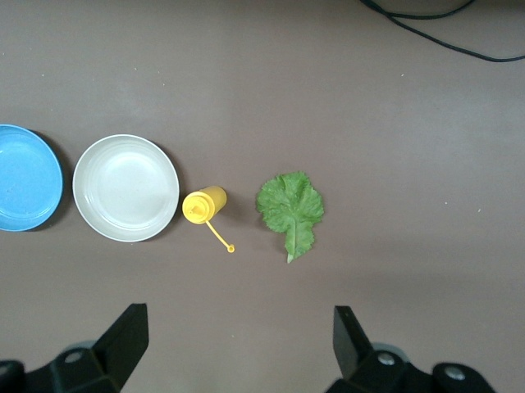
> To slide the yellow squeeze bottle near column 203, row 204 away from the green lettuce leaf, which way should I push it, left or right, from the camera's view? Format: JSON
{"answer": "left"}
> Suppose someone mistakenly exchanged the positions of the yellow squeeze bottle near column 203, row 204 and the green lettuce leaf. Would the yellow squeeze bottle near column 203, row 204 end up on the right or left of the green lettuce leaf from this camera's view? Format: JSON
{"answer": "right"}
